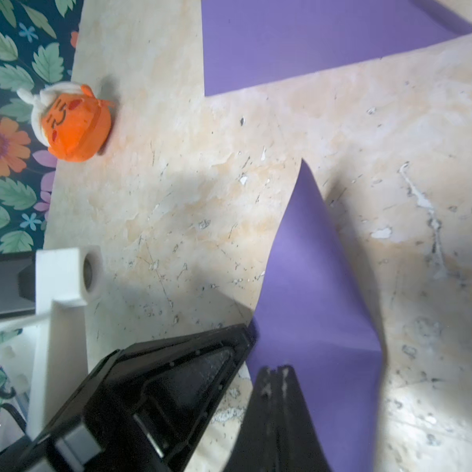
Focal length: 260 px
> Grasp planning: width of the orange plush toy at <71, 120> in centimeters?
10 cm
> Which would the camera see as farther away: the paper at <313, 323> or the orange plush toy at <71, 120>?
The orange plush toy
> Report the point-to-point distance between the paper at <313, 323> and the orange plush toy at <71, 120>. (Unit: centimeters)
36 cm
